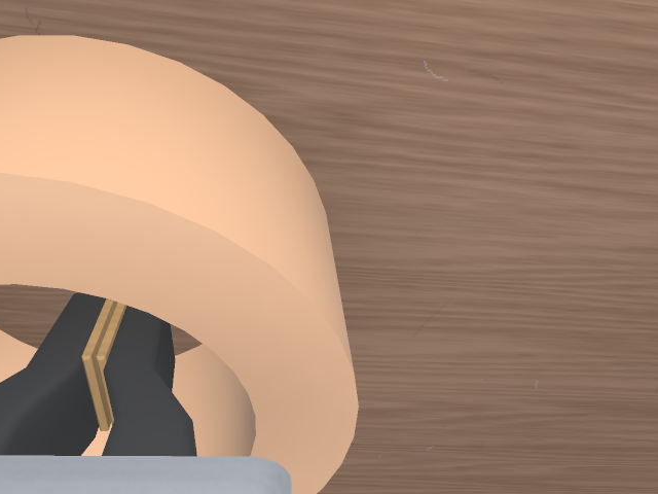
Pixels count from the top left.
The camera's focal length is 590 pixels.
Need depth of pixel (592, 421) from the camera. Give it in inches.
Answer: ~8.3 in
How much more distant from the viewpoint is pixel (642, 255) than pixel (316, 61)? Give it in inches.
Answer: ~1.7 in
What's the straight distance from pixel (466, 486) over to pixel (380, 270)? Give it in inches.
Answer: ~4.8 in
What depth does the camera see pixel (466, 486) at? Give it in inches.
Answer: ~9.1 in
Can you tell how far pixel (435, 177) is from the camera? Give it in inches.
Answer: ~5.5 in
